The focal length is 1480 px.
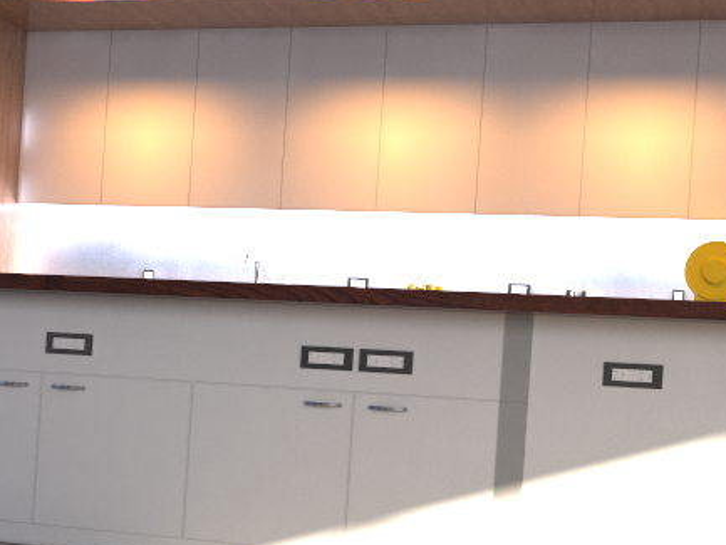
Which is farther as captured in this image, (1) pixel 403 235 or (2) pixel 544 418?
(1) pixel 403 235

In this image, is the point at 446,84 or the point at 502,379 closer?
the point at 502,379

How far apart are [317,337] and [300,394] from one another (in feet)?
0.58

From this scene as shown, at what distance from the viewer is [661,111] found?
689 centimetres

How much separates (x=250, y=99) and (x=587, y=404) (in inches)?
144

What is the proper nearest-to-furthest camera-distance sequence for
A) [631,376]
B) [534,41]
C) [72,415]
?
1. [631,376]
2. [72,415]
3. [534,41]

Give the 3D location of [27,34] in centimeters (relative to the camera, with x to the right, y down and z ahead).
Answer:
(-175, -124, 780)

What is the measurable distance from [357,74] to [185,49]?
0.92 meters

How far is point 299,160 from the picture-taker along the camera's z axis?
733 centimetres

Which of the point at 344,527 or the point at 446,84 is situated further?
the point at 446,84

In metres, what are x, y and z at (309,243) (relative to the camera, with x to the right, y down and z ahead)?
(-0.27, -0.14, 7.53)

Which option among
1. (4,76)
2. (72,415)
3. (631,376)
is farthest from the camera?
(4,76)

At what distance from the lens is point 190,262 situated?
7.69 meters

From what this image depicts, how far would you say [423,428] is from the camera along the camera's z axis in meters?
4.32

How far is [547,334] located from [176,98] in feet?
12.3

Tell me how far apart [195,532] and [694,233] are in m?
3.41

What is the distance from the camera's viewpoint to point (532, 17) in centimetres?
699

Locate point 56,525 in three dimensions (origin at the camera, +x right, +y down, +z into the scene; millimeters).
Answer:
(-969, 798, 4605)

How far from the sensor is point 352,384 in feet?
14.4

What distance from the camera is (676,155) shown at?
6.85m

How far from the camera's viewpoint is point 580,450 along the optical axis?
13.8 ft

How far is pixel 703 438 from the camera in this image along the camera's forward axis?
4.11 metres

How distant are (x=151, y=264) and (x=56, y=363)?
3109mm
